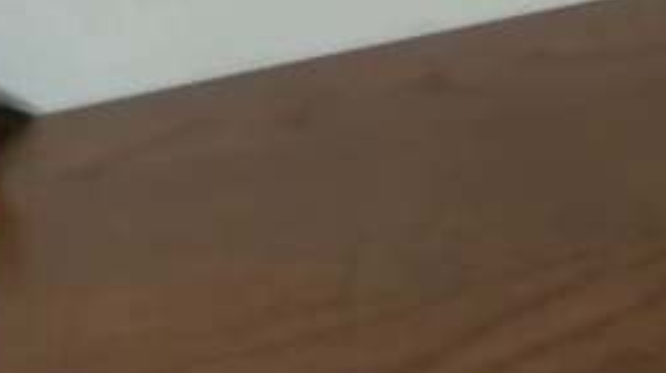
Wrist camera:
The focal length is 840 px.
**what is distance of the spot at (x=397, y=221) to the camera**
Around 41.8 centimeters.

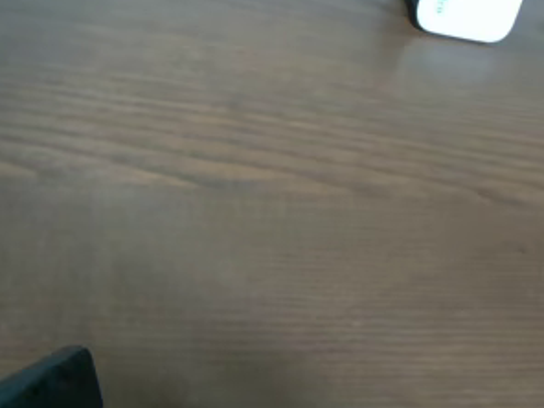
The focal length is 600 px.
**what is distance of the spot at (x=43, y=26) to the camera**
Around 39.0 centimeters.

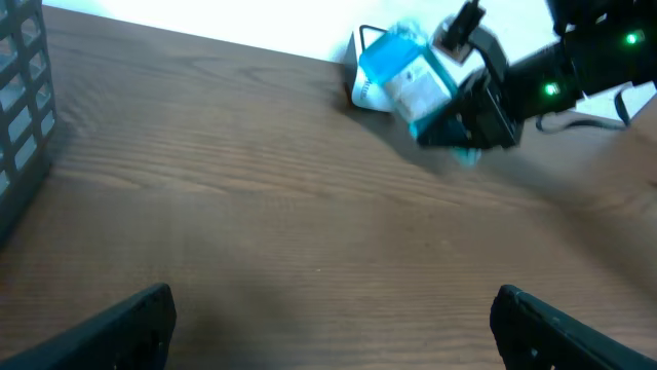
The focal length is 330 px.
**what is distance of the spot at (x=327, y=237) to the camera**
Around 30.2 centimeters.

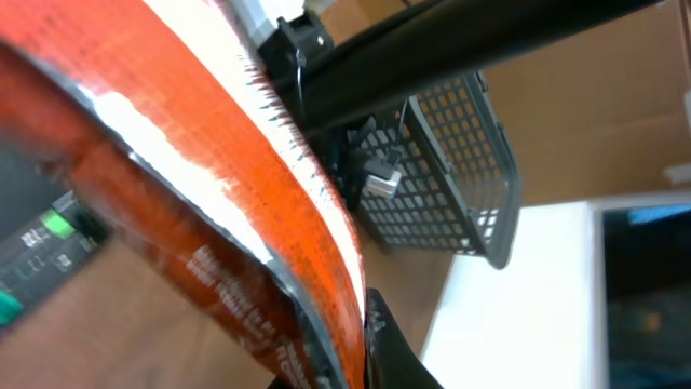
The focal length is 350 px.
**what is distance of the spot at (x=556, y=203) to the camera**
Around 108.2 centimeters.

